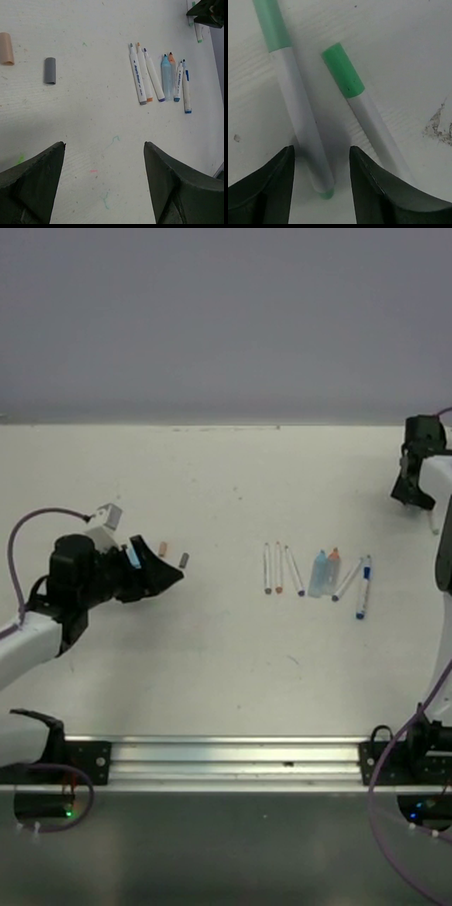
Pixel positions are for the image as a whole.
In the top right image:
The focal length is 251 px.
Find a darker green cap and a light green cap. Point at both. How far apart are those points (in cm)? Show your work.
Darker green cap: pixel (342, 69), depth ≈ 13.8 cm
Light green cap: pixel (272, 20), depth ≈ 13.2 cm
Offset in the image plane ≈ 4.5 cm
Depth offset = 13.8 − 13.2 = 0.6 cm
Total distance = √(offset in the image plane² + depth offset²) = √(4.5² + 0.6²) = 4.5 cm
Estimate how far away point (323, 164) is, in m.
0.149
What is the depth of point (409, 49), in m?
0.148
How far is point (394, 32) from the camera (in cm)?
14.5
